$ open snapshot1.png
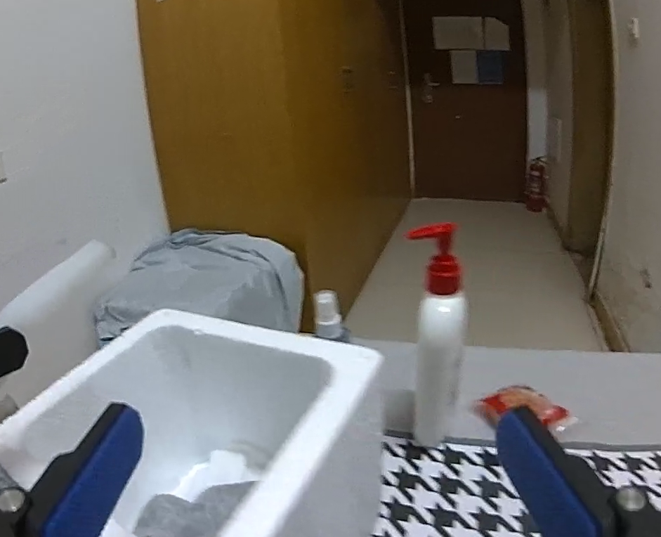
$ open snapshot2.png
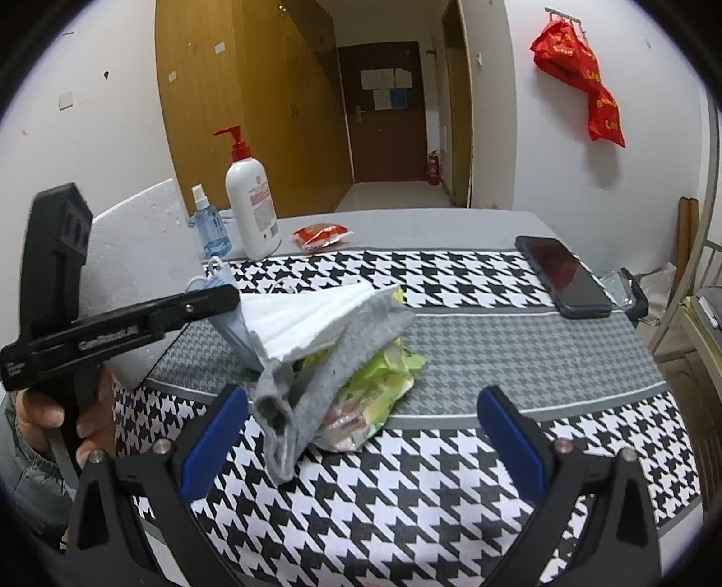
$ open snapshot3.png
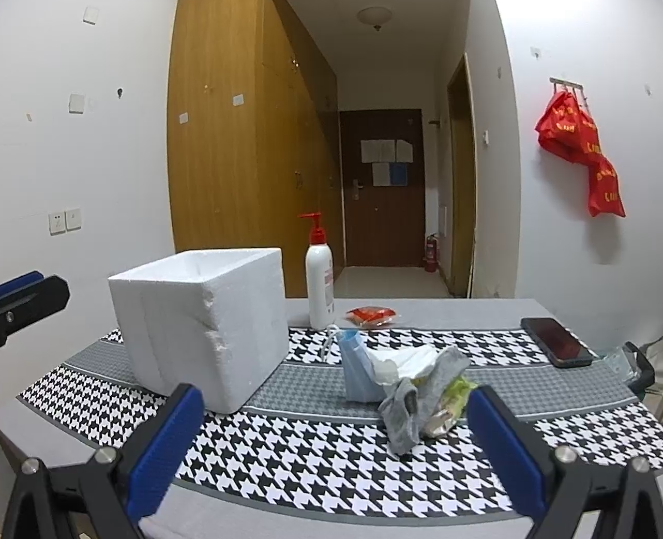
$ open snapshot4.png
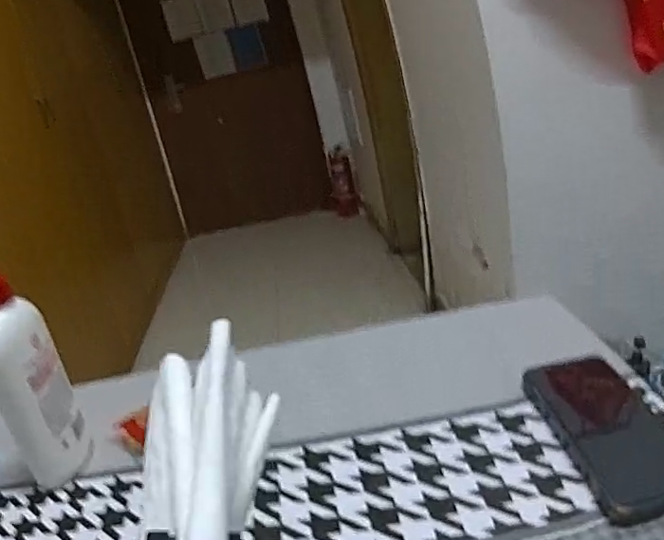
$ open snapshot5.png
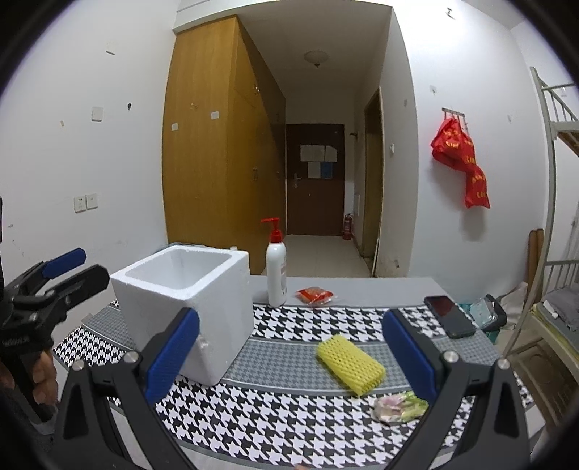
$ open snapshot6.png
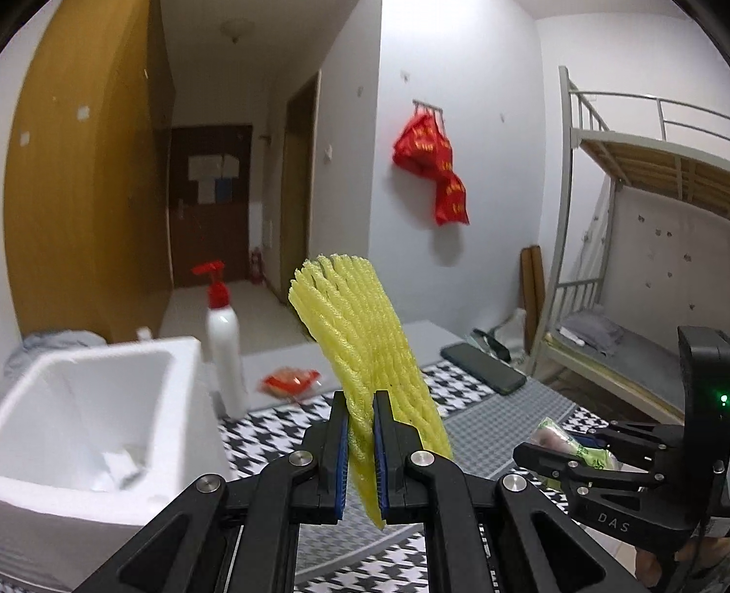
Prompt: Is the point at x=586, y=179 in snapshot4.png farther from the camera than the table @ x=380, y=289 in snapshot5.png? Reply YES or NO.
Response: YES.

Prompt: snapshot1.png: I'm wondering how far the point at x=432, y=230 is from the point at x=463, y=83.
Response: 3.52 m.

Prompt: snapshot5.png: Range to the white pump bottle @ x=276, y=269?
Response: 0.47 m.

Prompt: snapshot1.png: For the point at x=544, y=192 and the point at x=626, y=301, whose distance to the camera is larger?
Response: The point at x=544, y=192.

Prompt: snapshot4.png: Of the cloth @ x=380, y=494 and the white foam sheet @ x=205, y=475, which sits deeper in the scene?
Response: The cloth.

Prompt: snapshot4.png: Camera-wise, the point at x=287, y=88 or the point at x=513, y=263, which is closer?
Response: The point at x=513, y=263.

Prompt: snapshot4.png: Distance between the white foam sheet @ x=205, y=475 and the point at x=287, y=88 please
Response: 3.79 m.

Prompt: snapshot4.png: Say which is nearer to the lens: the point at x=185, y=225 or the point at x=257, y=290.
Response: The point at x=257, y=290.

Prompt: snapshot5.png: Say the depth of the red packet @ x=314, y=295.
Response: 0.50 m.

